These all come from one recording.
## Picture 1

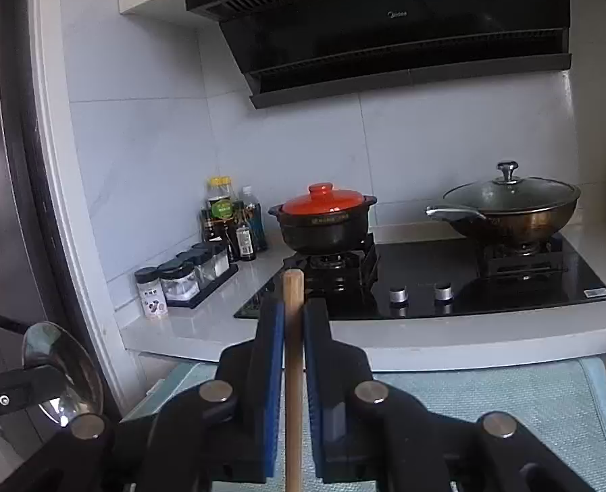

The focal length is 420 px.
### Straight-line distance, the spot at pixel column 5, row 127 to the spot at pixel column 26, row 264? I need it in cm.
~33.0 cm

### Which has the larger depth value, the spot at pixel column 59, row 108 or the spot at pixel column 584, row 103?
The spot at pixel column 584, row 103

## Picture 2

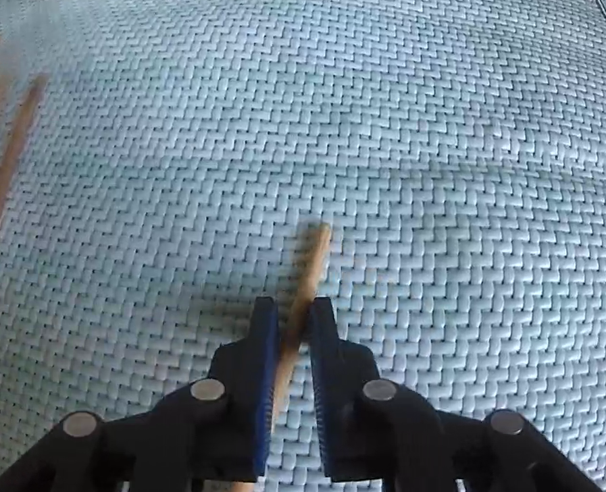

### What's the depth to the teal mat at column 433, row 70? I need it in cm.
~16.4 cm

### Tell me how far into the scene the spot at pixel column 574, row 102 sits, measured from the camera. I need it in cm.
~15.7 cm

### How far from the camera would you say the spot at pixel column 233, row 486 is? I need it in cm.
~11.2 cm

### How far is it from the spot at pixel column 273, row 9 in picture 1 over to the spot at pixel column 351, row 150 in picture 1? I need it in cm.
~45.6 cm

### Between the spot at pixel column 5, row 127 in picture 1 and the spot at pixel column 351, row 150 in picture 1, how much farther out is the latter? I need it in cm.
~43.6 cm

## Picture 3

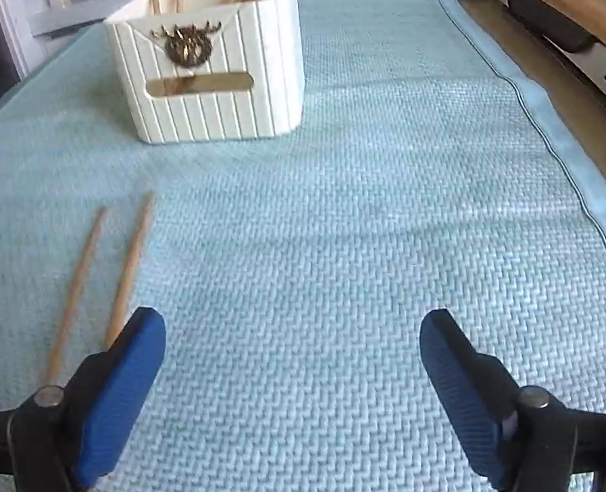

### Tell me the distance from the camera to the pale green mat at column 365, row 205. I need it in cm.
~29.4 cm

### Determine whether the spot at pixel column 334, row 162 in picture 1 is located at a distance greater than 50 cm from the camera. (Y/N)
Y

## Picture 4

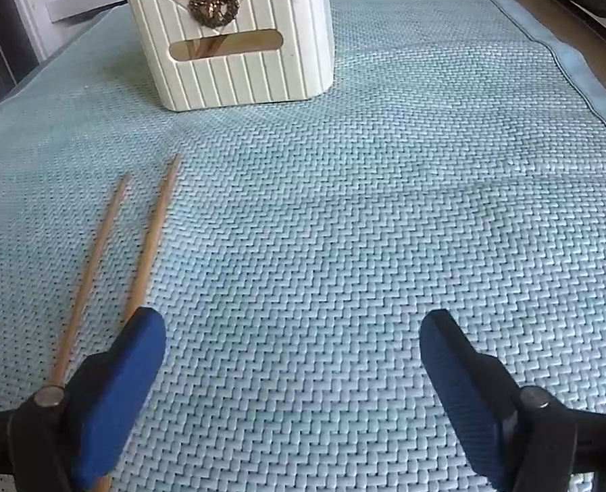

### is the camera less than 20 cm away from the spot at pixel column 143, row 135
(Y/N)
N

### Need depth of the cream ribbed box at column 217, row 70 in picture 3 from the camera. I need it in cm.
~30.8 cm

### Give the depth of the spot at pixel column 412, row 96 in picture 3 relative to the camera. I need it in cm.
~38.7 cm

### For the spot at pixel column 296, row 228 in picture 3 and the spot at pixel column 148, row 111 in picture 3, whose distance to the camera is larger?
The spot at pixel column 148, row 111 in picture 3

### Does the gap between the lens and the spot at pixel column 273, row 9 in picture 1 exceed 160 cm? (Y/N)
N

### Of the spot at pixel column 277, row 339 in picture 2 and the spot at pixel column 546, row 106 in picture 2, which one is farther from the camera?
The spot at pixel column 546, row 106 in picture 2

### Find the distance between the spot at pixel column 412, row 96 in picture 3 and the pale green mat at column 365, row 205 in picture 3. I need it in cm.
~16.6 cm

